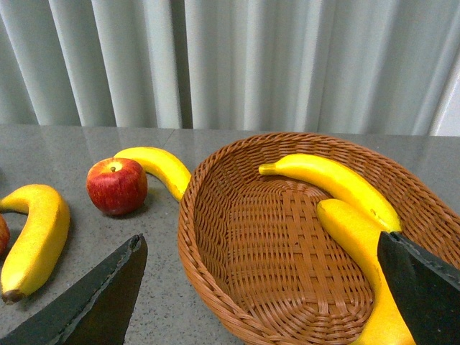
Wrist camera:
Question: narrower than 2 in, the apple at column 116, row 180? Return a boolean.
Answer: False

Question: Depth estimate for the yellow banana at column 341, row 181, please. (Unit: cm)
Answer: 35.8 cm.

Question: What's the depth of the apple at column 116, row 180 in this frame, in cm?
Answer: 34.4 cm.

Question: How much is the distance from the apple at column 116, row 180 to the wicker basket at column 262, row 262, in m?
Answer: 0.197 m.

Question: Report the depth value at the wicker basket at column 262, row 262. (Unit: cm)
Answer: 29.0 cm.

